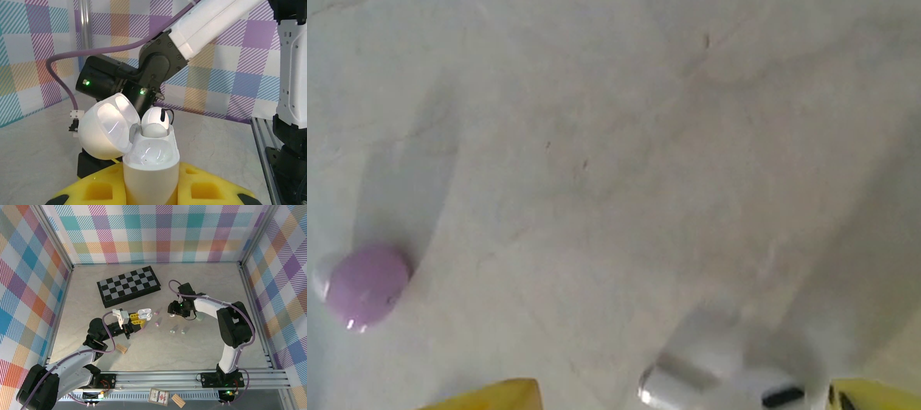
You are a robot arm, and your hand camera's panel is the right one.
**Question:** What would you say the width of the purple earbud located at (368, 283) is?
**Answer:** Roughly 2.0 cm.

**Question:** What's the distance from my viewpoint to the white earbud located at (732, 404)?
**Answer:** Roughly 9.7 cm.

